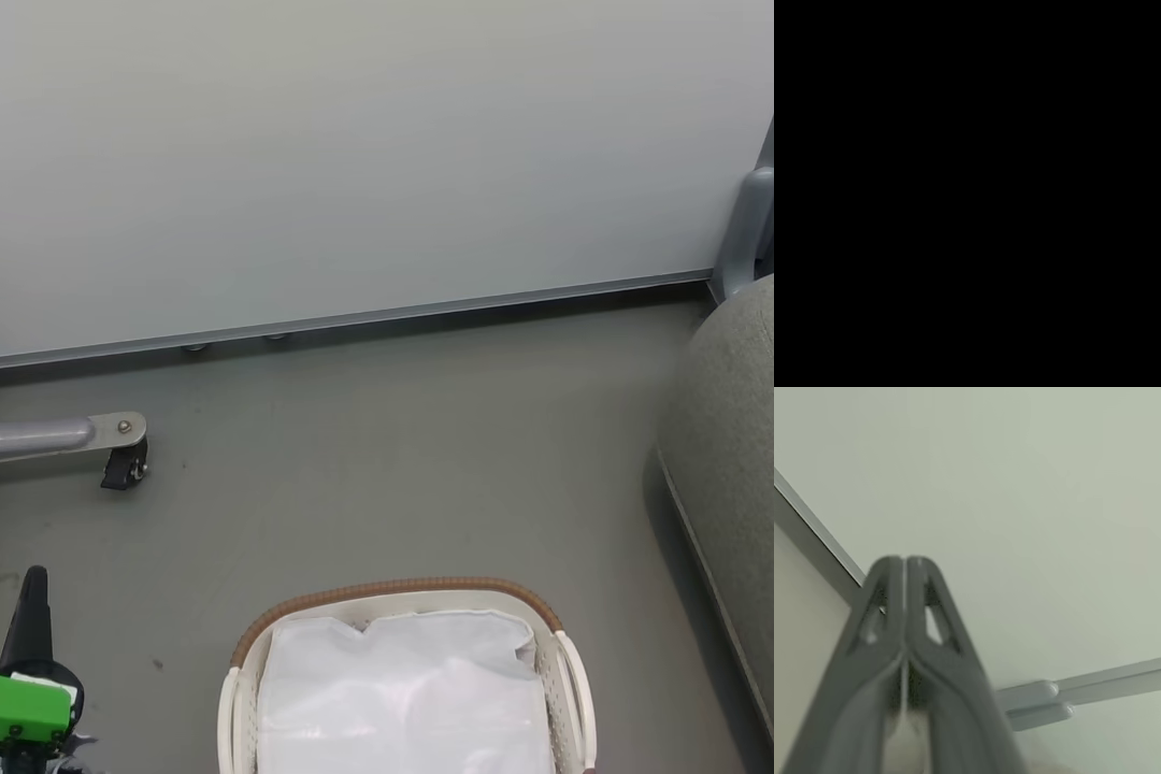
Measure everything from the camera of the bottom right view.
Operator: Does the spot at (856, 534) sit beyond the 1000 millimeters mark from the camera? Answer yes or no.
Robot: No.
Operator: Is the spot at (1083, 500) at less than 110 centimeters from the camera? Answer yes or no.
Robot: Yes.
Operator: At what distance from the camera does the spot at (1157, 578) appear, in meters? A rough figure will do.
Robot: 0.78 meters.
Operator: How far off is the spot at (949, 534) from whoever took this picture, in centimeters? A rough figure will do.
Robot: 74 centimeters.
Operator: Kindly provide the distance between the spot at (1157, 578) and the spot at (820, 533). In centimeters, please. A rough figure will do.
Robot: 47 centimeters.
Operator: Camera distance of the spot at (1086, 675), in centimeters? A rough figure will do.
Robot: 93 centimeters.
